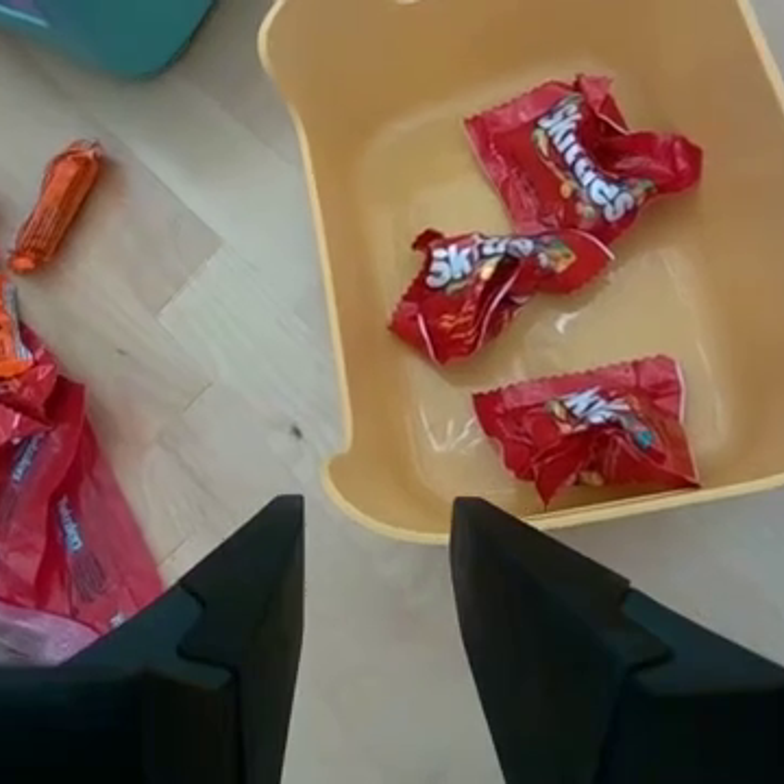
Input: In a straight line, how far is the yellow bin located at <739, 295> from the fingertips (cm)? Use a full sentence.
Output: From the fingertips, the distance to the yellow bin located at <739, 295> comes to 18.3 centimeters.
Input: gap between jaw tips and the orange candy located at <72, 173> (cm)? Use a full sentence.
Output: Right now, the orange candy located at <72, 173> is 29.8 centimeters from the gripper tips.
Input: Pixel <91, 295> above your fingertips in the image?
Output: Yes.
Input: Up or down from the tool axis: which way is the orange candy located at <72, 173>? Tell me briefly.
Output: It's up in the gripper's frame.
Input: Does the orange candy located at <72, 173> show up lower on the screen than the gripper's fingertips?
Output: No.
